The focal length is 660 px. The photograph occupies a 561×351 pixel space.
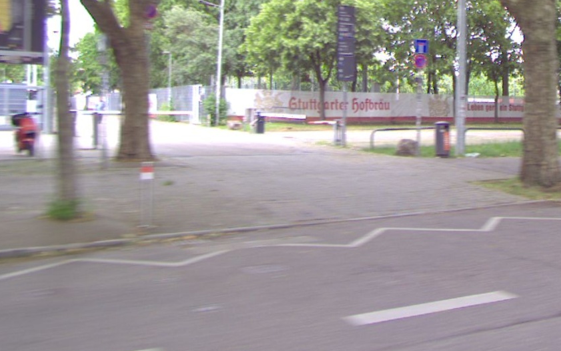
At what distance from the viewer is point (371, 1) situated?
3962 centimetres

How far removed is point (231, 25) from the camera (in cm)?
5221

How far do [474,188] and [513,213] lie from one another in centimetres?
299

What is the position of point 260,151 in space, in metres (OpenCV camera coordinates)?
(-0.53, -0.66, 19.36)

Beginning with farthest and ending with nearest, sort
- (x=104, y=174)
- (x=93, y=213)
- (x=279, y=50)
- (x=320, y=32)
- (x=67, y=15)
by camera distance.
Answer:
1. (x=279, y=50)
2. (x=320, y=32)
3. (x=104, y=174)
4. (x=93, y=213)
5. (x=67, y=15)

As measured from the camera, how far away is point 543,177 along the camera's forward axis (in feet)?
42.4

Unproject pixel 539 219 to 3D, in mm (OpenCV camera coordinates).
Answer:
(3732, 637, 9157)

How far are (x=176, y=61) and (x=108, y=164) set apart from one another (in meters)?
34.9

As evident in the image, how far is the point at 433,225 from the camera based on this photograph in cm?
912

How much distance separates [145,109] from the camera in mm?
17208

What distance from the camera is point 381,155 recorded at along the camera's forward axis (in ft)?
61.6

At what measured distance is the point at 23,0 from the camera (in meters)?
17.2

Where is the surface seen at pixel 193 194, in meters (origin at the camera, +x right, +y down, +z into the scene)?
(-1.47, 0.30, 11.94)

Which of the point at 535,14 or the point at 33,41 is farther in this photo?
the point at 33,41

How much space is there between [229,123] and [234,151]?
19.6 metres

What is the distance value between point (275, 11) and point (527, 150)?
95.5 feet

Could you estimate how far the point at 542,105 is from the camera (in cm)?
1308

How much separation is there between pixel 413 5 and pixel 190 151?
33932mm

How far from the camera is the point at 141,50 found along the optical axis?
17.1 metres

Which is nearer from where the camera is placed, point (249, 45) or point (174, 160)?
point (174, 160)

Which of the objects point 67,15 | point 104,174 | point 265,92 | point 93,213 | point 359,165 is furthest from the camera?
point 265,92

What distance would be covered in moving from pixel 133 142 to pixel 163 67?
39397 millimetres

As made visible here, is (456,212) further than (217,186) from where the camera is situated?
No
